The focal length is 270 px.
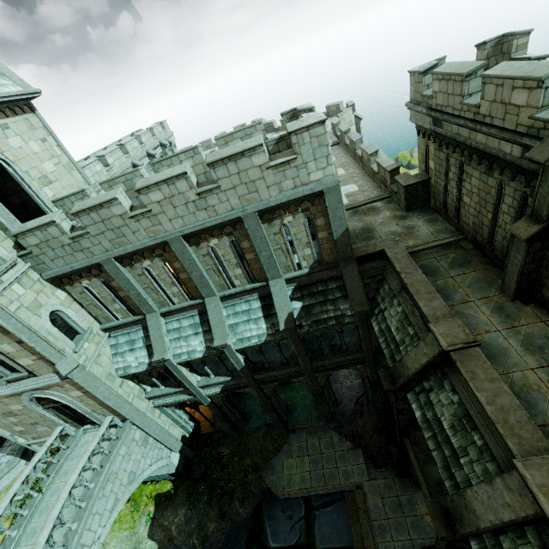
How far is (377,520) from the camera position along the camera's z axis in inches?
532

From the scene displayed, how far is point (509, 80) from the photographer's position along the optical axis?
23.0ft

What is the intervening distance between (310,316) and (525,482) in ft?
27.2

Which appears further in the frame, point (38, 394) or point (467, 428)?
point (38, 394)

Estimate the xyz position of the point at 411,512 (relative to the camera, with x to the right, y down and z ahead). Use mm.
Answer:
(6647, 11565, 13336)

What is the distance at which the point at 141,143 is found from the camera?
23641 millimetres

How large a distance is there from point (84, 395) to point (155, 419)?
4.66m

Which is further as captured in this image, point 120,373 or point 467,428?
point 120,373

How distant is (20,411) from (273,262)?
595 inches

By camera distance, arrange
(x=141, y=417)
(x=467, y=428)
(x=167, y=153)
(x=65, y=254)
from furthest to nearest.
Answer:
(x=167, y=153)
(x=141, y=417)
(x=65, y=254)
(x=467, y=428)

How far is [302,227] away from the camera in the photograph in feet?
36.3

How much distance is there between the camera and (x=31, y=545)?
37.1 ft

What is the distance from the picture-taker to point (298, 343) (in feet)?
42.8

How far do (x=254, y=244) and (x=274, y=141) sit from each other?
15.6 feet

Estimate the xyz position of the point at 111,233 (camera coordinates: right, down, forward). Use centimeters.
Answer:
(-638, -160, 1078)

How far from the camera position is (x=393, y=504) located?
45.2ft

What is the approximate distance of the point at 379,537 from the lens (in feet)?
42.8

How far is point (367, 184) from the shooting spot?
1858 cm

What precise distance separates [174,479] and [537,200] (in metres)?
22.5

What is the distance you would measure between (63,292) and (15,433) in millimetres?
9761

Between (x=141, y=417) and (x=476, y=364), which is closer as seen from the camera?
(x=476, y=364)

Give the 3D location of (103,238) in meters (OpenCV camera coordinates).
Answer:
(-6.79, -1.41, 10.90)

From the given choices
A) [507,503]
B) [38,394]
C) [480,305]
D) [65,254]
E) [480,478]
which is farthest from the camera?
[38,394]
